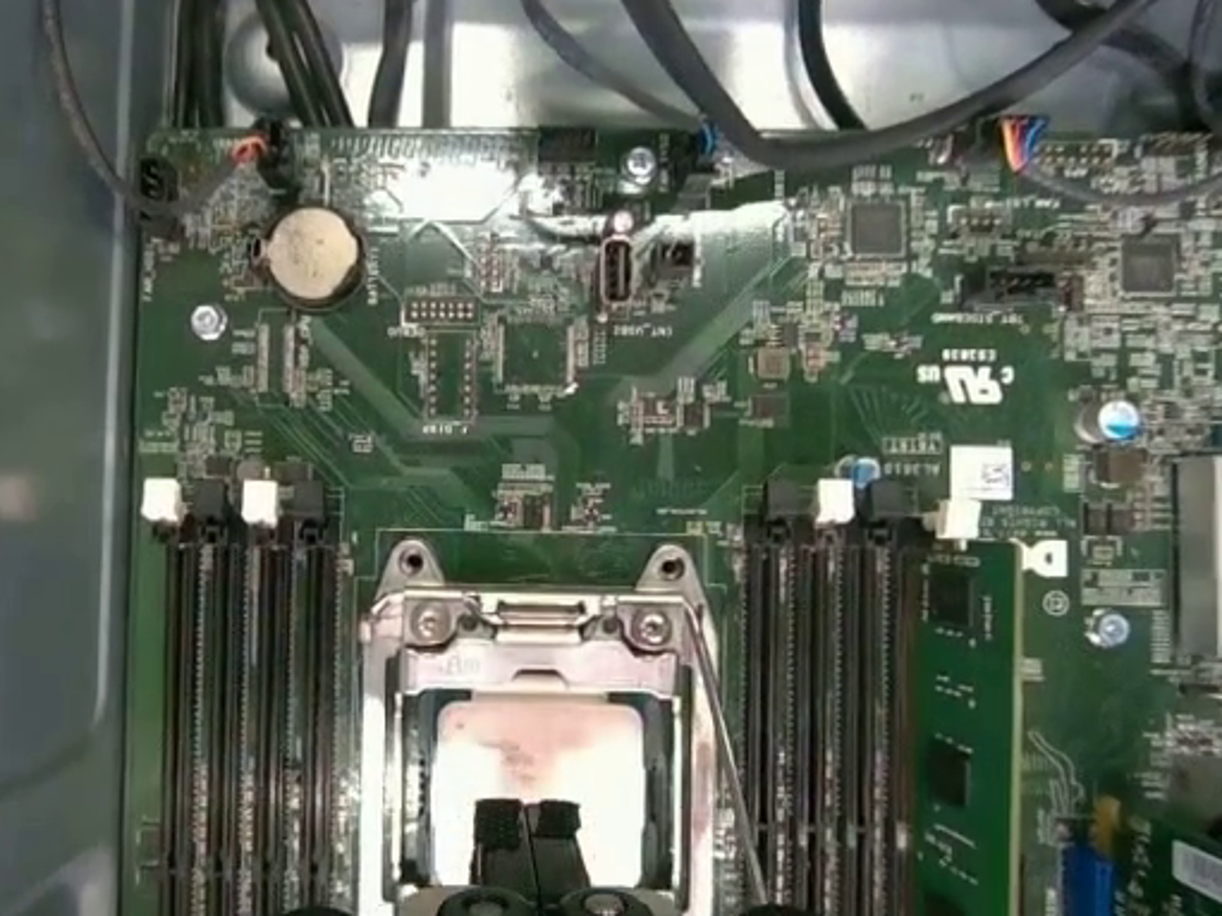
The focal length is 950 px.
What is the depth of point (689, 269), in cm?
20.5
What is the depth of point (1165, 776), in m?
0.198
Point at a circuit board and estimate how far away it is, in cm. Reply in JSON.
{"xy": [902, 391], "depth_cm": 20.4}
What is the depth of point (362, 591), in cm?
20.6
